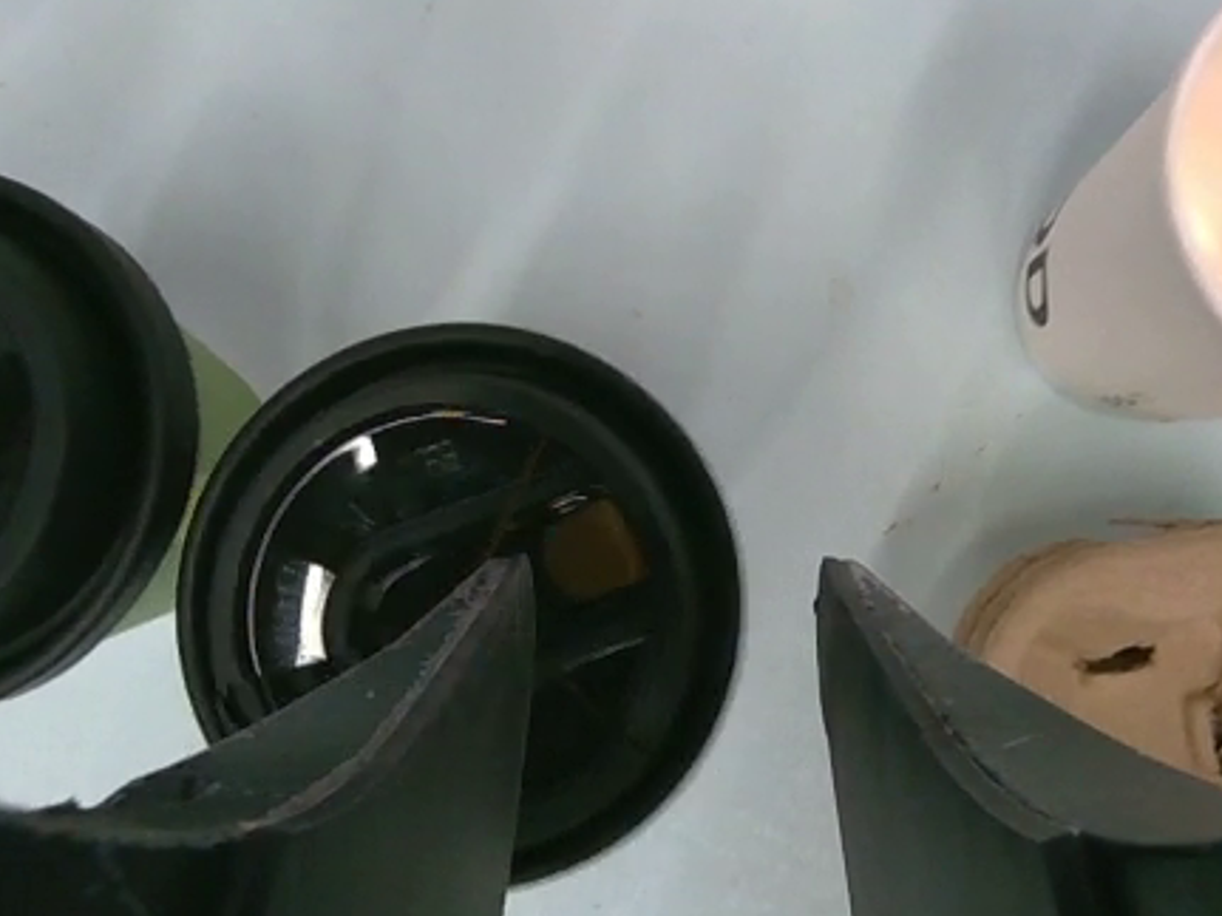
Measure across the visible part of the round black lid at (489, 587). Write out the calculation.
True size ≈ 8.3 cm
Edge pixels: (222, 462), (723, 697)
Apparent size = √((723 - 222)² + (697 - 462)²) = 553 px
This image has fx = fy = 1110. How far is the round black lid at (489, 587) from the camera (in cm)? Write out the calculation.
Depth = focal length × true size / apparent size = 1110 × 8.3 / 553 = 16.7 cm
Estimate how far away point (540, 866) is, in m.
0.167
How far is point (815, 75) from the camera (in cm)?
29.8
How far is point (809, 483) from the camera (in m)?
0.289
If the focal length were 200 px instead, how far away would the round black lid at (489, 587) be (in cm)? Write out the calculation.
Depth = focal length × true size / apparent size = 200 × 8.3 / 553 = 3.0 cm
